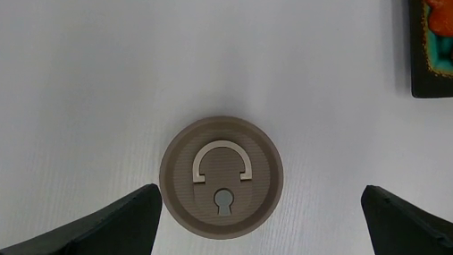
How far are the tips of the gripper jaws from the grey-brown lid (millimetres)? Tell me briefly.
About 181 millimeters.
